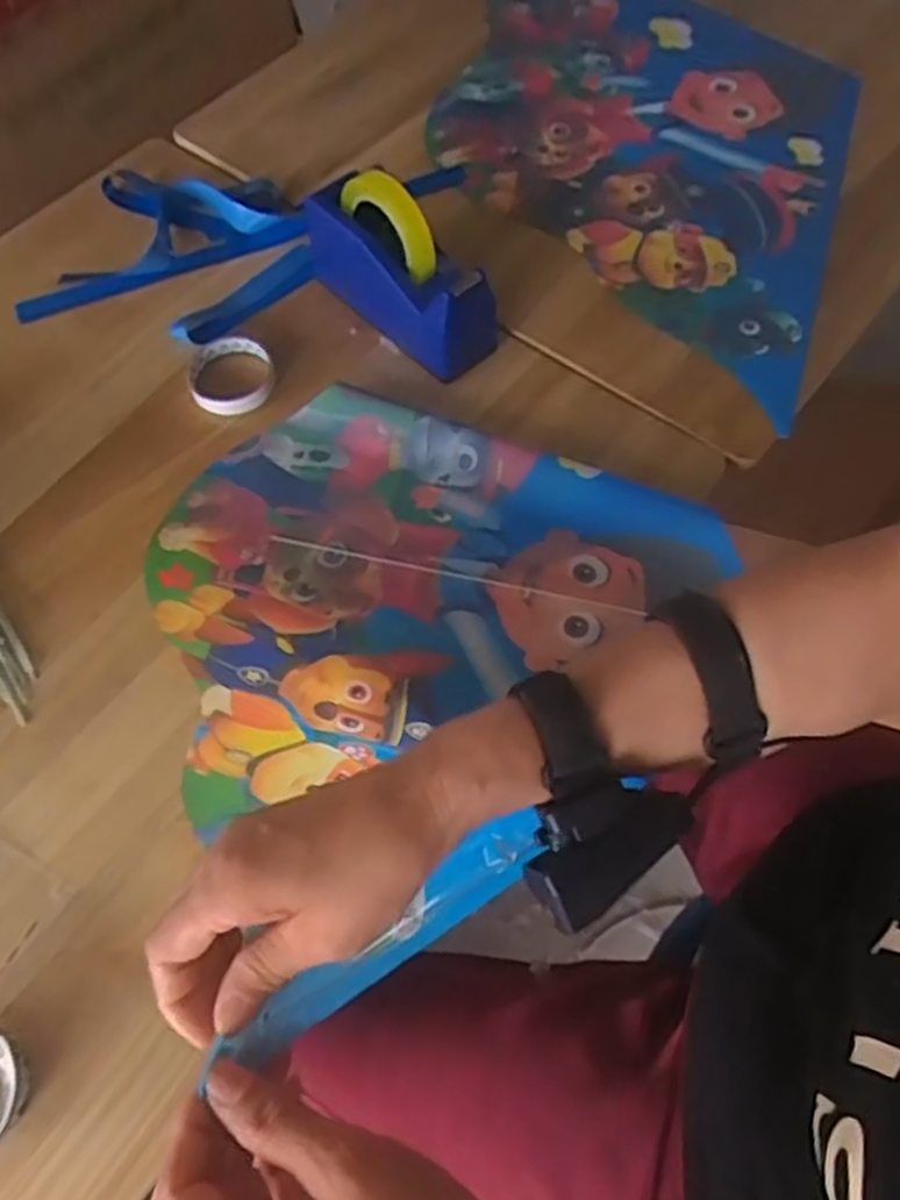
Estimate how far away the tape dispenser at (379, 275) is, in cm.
78.8
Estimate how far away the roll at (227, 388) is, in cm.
81.3
